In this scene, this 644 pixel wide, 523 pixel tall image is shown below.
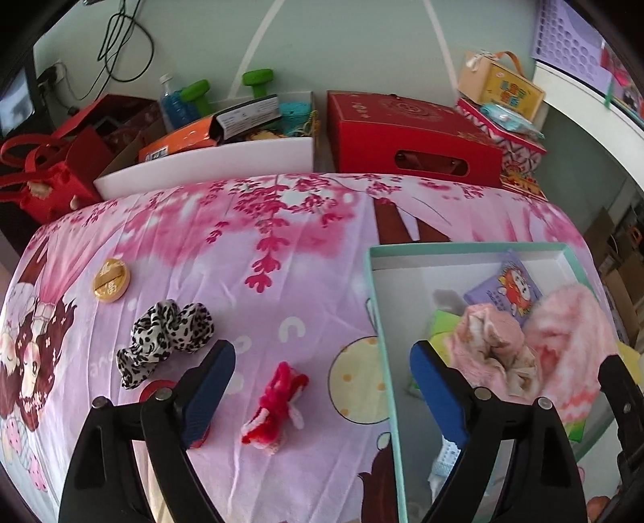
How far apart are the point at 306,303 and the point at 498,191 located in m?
0.354

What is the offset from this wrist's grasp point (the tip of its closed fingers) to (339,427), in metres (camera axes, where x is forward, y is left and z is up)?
(0.013, -0.012, -0.066)

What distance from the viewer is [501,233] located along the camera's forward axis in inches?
9.66

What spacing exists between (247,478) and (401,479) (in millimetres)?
98

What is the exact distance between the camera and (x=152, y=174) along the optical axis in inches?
11.75

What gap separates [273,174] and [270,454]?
12.85 inches

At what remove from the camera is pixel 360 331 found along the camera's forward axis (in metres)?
0.186

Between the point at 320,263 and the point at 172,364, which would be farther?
the point at 320,263

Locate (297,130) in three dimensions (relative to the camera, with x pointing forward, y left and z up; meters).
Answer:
(0.407, 0.044, 0.275)

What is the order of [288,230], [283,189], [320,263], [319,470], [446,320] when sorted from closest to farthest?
1. [319,470]
2. [446,320]
3. [320,263]
4. [288,230]
5. [283,189]

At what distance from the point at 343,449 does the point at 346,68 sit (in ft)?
2.186

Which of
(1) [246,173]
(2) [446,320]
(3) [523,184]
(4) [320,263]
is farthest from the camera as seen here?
(3) [523,184]

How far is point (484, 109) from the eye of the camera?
36.8cm

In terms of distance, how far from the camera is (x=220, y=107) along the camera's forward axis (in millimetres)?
469

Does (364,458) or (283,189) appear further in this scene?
(283,189)

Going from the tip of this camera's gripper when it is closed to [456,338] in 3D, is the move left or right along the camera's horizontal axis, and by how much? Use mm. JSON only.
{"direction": "right", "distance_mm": 85}

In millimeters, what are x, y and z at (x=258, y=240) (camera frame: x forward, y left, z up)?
(236, 61, 35)

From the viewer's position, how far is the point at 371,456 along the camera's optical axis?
0.428 feet

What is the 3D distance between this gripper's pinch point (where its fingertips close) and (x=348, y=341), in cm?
5.6

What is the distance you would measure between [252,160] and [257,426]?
12.33 inches

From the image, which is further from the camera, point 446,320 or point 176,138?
point 176,138

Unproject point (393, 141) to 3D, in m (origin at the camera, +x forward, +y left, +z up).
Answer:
(0.340, -0.116, 0.215)

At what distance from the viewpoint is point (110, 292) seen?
18.1 centimetres

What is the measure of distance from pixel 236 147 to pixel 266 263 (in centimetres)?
19.0

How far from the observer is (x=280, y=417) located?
0.434ft

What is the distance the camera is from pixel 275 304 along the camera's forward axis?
197 mm

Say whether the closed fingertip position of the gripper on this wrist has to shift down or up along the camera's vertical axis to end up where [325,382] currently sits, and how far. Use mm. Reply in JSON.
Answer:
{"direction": "down", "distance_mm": 39}
